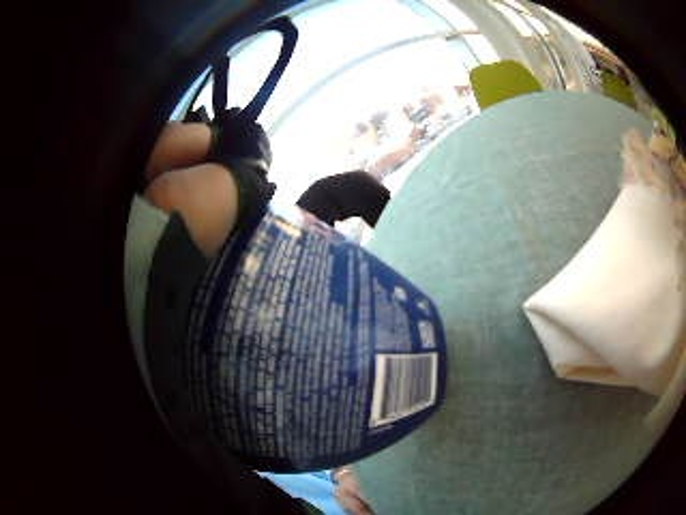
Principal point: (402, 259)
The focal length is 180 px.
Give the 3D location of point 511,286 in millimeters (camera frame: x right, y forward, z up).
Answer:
(71, 99, -17)

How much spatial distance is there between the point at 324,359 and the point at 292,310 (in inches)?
0.80

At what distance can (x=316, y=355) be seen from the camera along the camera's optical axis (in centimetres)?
5.0

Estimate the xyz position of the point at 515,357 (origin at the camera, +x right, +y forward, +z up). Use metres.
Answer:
(0.065, 0.077, -0.056)

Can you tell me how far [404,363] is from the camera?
7.6 cm

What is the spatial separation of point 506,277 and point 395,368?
89mm

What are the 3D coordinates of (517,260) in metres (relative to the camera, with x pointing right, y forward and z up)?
(0.078, 0.102, -0.001)

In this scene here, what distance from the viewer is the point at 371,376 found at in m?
0.061

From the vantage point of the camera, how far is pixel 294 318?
1.94 inches

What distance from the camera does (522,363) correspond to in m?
0.072

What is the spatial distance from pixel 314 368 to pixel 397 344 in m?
0.042

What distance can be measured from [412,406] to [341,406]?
0.039 meters

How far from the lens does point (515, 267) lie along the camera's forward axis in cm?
10.2

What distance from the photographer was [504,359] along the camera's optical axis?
0.267 feet

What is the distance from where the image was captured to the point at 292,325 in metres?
0.048

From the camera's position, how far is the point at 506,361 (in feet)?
0.262

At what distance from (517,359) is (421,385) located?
57 millimetres

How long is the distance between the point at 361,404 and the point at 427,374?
0.149 ft
